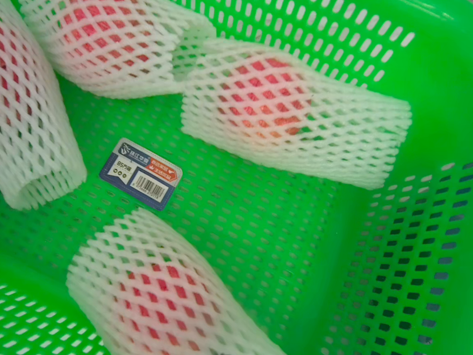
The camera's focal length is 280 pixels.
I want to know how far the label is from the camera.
0.206 m
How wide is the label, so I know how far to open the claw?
0.034 m
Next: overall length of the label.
0.054 m
